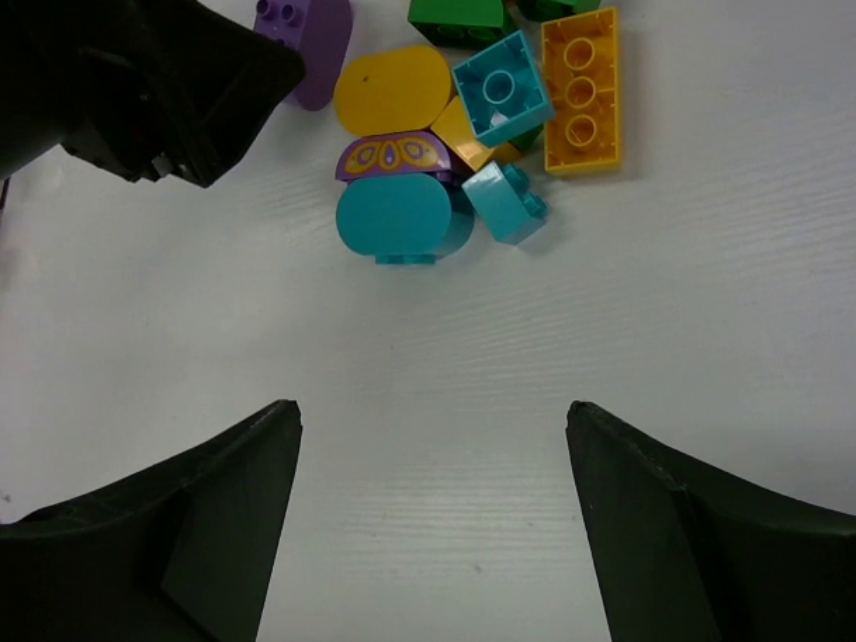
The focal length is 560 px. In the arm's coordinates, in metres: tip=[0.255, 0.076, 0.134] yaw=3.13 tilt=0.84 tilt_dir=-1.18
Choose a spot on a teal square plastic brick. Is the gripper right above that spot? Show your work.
Teal square plastic brick: pixel (502, 92)
Spot straight below the gripper: (546, 351)
Error right in the picture ≈ -0.009 m
Error up in the picture ≈ 0.110 m
Picture right, in the arm's axes = (cos(yaw), sin(yaw)) = (cos(3.13), sin(3.13)) = (-1.000, 0.012)
Picture up, in the arm's axes = (-sin(yaw), cos(yaw)) = (-0.012, -1.000)
Move = error right * picture right + error up * picture up = -0.009 * (-1.000, 0.012) + 0.110 * (-0.012, -1.000) = (0.008, -0.110) m
Target = tip + move = (0.255, 0.076) + (0.008, -0.110) = (0.263, -0.034) m
Distance to move = sqrt(0.008^2 + (-0.110)^2) = 0.110 m
Lined up (within 0.02 m)? 0.110 >= 0.02, so no
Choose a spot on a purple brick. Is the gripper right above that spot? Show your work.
Purple brick: pixel (409, 151)
Spot straight below the gripper: (546, 351)
Error right in the picture ≈ -0.058 m
Error up in the picture ≈ 0.094 m
Picture right, in the arm's axes = (cos(yaw), sin(yaw)) = (cos(3.13), sin(3.13)) = (-1.000, 0.012)
Picture up, in the arm's axes = (-sin(yaw), cos(yaw)) = (-0.012, -1.000)
Move = error right * picture right + error up * picture up = -0.058 * (-1.000, 0.012) + 0.094 * (-0.012, -1.000) = (0.057, -0.095) m
Target = tip + move = (0.255, 0.076) + (0.057, -0.095) = (0.312, -0.019) m
Distance to move = sqrt(0.057^2 + (-0.095)^2) = 0.111 m
Lined up (within 0.02 m)? 0.111 >= 0.02, so no
